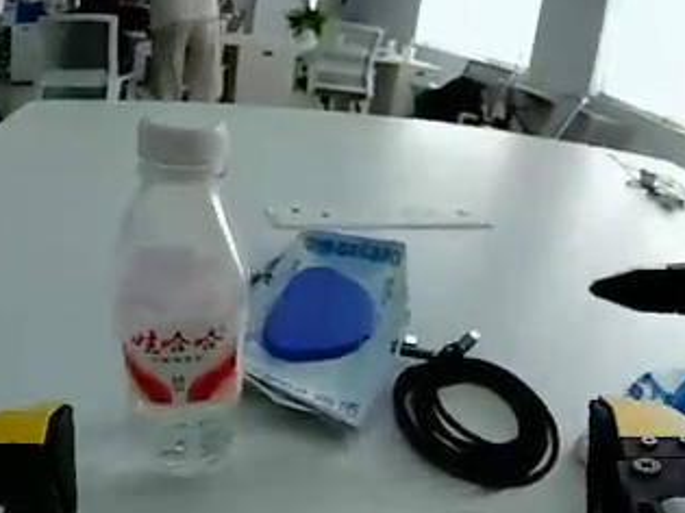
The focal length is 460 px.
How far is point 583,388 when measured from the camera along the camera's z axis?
0.324 metres

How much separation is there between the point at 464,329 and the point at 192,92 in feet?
8.989

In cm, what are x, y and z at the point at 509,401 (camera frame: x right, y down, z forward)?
(11.8, 10.3, 30.0)

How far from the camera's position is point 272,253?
1.429 feet

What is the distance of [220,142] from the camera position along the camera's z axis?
0.493 ft

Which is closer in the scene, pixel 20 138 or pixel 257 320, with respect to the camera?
pixel 257 320

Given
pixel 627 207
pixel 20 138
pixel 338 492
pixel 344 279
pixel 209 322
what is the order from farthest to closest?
pixel 627 207 → pixel 20 138 → pixel 344 279 → pixel 338 492 → pixel 209 322

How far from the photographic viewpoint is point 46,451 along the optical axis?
77mm

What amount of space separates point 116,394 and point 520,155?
1008 mm

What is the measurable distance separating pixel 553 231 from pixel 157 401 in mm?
589

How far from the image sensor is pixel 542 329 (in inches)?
15.41

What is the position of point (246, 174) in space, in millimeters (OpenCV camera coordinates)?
(-128, -109, 604)

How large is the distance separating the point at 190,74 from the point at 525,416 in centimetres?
280.9

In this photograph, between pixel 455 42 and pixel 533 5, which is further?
pixel 455 42

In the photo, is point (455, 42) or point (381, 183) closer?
point (381, 183)

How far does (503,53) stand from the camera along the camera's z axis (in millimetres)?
3260

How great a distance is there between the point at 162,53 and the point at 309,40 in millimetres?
1211

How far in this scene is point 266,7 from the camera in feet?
15.888

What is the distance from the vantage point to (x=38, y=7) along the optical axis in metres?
3.553

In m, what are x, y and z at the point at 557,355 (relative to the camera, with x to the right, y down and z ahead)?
(0.184, 0.087, 0.359)

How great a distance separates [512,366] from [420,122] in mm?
881

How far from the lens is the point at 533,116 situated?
2547 mm

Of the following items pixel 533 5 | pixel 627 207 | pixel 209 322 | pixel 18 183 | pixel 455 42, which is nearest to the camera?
pixel 209 322
